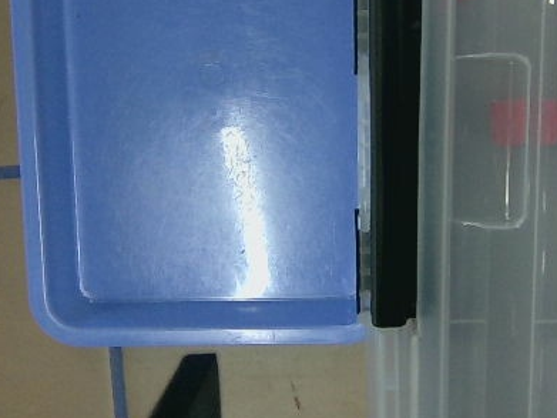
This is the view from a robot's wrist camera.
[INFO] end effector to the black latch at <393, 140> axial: 16.2 cm.
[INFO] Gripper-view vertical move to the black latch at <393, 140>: Up.
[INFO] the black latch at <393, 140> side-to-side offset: Left 0.3 cm.
